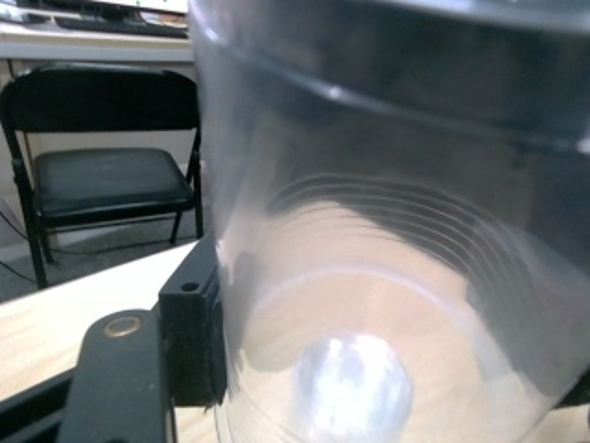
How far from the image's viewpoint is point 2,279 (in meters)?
1.309

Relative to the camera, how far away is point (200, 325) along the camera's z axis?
0.250 feet

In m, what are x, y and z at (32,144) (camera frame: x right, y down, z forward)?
(-0.805, -0.235, 1.287)

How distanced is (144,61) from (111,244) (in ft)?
2.164

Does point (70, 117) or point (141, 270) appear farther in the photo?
point (70, 117)

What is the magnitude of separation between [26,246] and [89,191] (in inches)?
20.12

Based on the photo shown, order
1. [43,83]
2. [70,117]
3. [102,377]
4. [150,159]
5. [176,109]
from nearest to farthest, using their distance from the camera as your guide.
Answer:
[102,377]
[43,83]
[70,117]
[176,109]
[150,159]

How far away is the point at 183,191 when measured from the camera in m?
1.159

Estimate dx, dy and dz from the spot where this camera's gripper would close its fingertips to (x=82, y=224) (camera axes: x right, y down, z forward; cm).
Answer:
(-54.9, 0.0, 92.8)

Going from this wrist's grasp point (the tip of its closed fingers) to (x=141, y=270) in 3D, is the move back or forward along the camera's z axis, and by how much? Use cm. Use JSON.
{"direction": "forward", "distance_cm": 37.1}

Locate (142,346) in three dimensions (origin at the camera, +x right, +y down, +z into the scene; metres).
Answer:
(-0.025, 0.020, 0.067)

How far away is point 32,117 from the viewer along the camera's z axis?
885 mm

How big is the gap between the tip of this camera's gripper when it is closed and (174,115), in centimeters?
101.5

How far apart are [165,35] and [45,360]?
4.336 feet

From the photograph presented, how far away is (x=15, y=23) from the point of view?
4.092 feet

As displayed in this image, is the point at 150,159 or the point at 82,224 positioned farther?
the point at 150,159

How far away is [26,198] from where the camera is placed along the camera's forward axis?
1014 millimetres

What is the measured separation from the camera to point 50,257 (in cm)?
141.0

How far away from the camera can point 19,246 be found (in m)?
1.395

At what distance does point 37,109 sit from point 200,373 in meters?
0.992

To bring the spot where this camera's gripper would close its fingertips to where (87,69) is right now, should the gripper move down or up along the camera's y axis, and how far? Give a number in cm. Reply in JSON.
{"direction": "up", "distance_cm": 32.8}

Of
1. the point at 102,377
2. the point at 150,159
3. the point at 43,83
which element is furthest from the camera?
the point at 150,159

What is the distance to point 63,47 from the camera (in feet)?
3.970

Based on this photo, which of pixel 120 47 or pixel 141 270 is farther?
pixel 120 47

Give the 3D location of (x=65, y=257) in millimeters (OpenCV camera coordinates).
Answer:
(-790, 125, 1439)

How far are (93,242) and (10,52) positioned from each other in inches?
25.99

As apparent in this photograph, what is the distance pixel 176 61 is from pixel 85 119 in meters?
0.595
